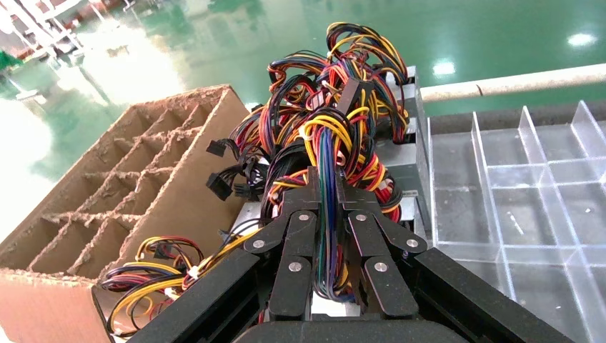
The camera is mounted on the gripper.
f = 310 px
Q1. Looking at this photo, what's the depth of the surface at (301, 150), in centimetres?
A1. roughly 35.2cm

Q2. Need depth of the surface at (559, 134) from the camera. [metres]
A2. roughly 0.512m

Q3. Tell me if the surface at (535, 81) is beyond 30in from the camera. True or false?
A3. false

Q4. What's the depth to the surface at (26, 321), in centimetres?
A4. roughly 42.1cm

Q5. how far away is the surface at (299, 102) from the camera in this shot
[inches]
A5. roughly 17.7in

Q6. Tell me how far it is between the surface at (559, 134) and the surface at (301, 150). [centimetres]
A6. roughly 45.7cm

